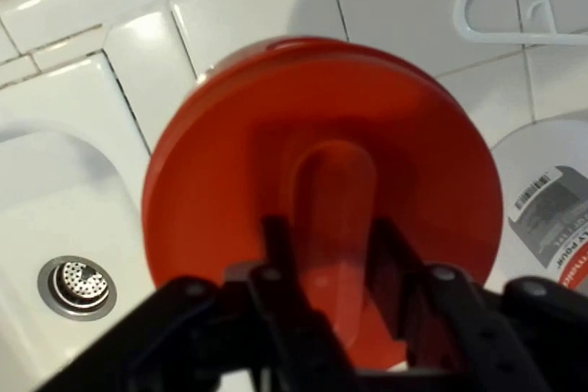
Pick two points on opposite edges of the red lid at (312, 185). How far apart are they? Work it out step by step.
Real size ≈ 11.1 cm
Edges: (168, 126), (493, 260)
Size in pixels = √((493 - 168)² + (260 - 126)²) = 352 px
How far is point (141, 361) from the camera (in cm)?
9.6
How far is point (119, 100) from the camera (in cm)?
40.3
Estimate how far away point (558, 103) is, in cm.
37.5
